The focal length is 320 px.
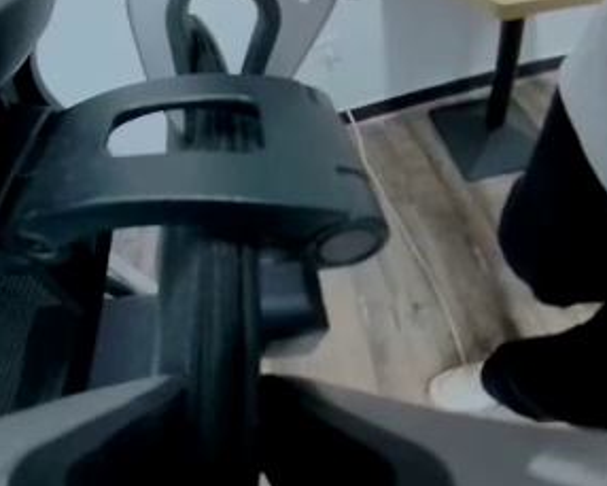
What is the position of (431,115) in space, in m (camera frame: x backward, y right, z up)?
(-1.303, 0.551, 0.512)

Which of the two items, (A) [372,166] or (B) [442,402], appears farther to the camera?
(A) [372,166]

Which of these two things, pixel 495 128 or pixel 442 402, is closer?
pixel 442 402

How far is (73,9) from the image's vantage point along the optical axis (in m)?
0.656

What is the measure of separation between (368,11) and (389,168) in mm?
560

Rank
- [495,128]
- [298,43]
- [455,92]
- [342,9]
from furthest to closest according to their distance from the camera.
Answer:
1. [455,92]
2. [495,128]
3. [342,9]
4. [298,43]

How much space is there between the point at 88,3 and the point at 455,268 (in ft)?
4.534

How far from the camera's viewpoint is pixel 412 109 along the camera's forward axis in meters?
1.346

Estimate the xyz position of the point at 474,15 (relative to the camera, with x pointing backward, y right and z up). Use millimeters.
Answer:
(-1056, 702, 825)

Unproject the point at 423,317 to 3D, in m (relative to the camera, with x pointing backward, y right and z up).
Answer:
(-0.938, 0.347, -0.211)

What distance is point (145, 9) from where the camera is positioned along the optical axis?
11.9 centimetres

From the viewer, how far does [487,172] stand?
1.121 m

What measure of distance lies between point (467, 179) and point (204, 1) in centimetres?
105.2

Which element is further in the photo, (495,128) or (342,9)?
(495,128)

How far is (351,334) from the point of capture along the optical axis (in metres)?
0.947

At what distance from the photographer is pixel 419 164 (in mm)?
1205

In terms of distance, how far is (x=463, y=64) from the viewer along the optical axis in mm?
1235

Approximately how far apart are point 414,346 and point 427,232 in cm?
36.9

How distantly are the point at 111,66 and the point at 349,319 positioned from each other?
1132 millimetres

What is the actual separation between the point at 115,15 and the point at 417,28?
1.046m

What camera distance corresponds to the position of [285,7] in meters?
0.140

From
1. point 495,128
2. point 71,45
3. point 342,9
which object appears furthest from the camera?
point 495,128

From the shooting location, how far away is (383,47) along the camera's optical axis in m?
1.098
